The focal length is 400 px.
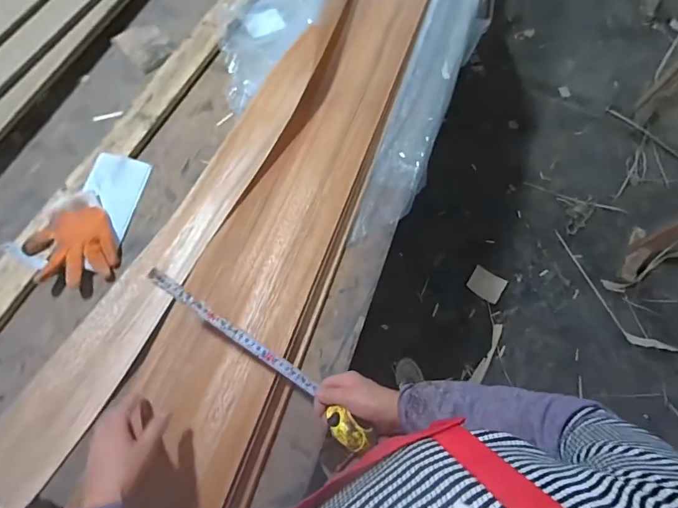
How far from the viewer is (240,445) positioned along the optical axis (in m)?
0.60

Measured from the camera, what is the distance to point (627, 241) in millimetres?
1743

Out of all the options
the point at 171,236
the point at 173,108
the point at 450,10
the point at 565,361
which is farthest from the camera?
the point at 565,361

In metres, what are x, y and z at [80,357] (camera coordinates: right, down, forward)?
(-0.427, 0.171, 0.680)

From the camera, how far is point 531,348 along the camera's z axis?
1565 mm

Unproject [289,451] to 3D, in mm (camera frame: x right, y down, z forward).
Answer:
(-77, 313, 635)

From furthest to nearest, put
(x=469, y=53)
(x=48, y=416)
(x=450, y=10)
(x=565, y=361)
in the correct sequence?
1. (x=469, y=53)
2. (x=565, y=361)
3. (x=450, y=10)
4. (x=48, y=416)

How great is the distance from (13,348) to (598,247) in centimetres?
200.5

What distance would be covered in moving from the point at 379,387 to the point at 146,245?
0.51 metres

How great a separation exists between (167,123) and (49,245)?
329mm

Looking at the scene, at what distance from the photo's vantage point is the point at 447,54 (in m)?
0.98

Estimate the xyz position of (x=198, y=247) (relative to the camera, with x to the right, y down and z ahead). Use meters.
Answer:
(-0.250, -0.012, 0.724)

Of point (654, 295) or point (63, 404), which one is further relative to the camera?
point (654, 295)

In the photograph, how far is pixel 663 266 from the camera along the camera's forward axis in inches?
66.38

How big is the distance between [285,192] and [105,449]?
477 millimetres

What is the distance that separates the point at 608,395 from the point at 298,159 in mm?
1535

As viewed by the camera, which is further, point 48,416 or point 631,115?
point 631,115

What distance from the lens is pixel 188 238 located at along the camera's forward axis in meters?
0.75

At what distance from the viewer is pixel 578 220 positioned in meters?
1.78

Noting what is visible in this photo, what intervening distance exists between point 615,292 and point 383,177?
4.648ft

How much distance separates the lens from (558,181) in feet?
6.19

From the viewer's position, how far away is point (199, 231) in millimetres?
743

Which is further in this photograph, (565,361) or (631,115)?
(631,115)
